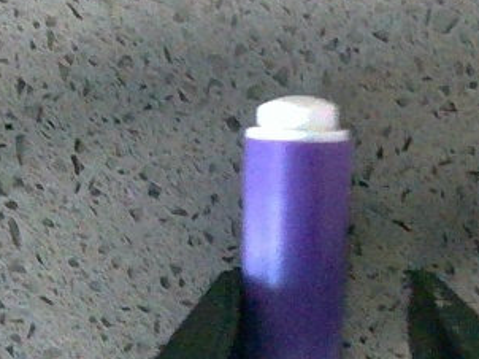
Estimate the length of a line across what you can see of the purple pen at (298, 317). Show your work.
True span ≈ 1.5 cm
Opposite edges: (243, 315), (341, 319)
Apparent span = √((341 - 243)² + (319 - 315)²) = 98 px
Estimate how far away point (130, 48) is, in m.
0.10
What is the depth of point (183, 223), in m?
0.10
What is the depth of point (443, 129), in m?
0.10
